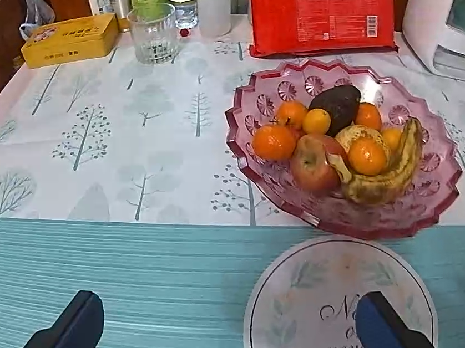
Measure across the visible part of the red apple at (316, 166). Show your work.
Actual size ≈ 6.2 cm
Opposite edges: (310, 192), (324, 134)
Size in pixels = √((324 - 310)² + (192 - 134)²) = 60 px
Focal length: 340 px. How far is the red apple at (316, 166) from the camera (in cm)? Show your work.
Distance from the camera = focal length × actual size / size in pixels = 340 × 6.2 / 60 = 35.1 cm
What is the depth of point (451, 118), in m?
0.466
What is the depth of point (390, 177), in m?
0.336
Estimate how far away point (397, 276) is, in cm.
32.6
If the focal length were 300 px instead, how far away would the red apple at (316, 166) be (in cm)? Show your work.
Distance from the camera = focal length × actual size / size in pixels = 300 × 6.2 / 60 = 31.0 cm
